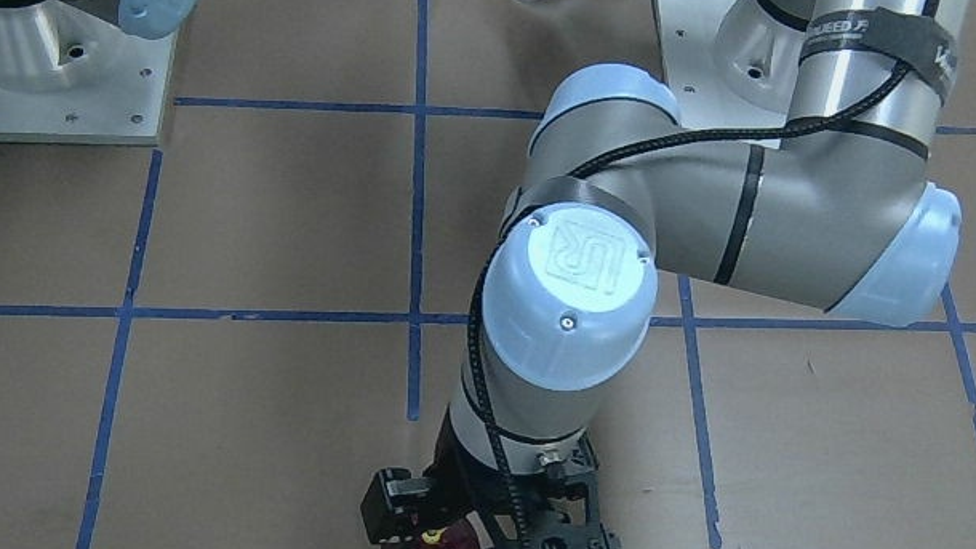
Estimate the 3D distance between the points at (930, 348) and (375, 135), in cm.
55.0
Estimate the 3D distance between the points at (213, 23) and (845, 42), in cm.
78.1
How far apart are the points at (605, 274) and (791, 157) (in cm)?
13.7
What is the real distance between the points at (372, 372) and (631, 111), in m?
0.424
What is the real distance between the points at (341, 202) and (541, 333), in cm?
58.5
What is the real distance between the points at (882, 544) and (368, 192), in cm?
54.7
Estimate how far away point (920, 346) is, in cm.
98.2
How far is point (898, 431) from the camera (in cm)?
93.9
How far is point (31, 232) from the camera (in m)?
0.995
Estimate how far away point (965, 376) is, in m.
0.969
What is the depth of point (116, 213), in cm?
101.3
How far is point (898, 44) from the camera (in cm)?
54.3
